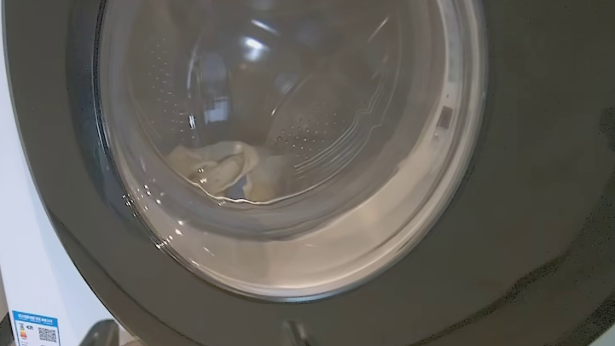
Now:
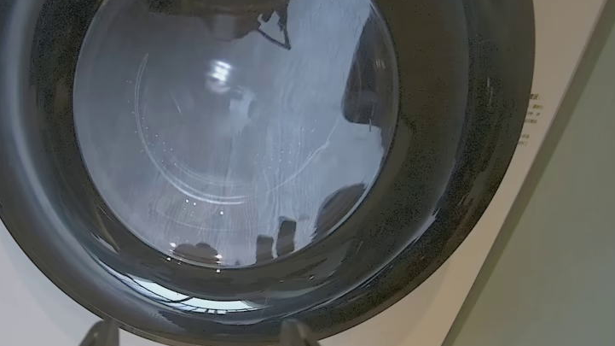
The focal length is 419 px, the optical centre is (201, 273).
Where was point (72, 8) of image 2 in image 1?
out of view
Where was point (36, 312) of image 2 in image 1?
[54, 263]
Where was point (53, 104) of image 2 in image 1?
[92, 52]
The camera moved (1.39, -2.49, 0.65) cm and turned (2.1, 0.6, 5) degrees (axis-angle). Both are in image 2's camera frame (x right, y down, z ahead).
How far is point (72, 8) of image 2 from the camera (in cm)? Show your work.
Match in image 1: out of view, so can't triangulate
Estimated depth ≈ 33.1 cm
